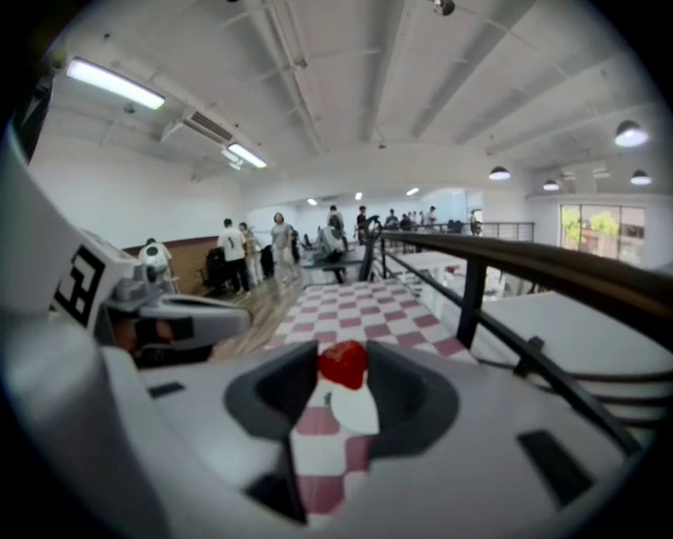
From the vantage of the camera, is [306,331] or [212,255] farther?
[212,255]

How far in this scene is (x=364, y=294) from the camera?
30.53 inches

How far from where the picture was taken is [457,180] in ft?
12.53

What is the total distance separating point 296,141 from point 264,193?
1.89m

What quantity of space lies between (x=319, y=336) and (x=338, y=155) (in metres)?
4.89

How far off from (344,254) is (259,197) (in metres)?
4.12

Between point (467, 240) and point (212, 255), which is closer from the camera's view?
point (467, 240)

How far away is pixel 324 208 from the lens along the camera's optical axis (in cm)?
539.1

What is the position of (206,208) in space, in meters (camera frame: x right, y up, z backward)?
(-3.349, 1.442, -3.167)

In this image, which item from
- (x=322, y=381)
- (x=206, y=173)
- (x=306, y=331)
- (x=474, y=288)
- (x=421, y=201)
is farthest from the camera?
(x=421, y=201)

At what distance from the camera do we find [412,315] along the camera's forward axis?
52.6 cm

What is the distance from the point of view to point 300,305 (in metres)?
0.73

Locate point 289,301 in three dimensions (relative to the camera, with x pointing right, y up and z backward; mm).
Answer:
(-966, -688, -2950)

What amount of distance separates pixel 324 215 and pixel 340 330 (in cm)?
541.5

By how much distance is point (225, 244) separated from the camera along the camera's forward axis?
10.101 feet

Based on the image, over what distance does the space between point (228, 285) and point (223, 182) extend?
2.97 metres

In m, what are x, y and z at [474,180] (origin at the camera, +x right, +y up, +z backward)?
(4.240, 2.685, -3.690)

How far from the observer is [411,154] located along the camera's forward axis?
3.79 m

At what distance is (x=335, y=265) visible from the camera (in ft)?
5.10

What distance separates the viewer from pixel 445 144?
344.4 cm

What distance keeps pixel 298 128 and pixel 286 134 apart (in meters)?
0.31

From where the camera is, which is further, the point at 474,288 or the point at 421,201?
the point at 421,201

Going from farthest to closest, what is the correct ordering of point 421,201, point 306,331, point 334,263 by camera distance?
point 421,201, point 334,263, point 306,331
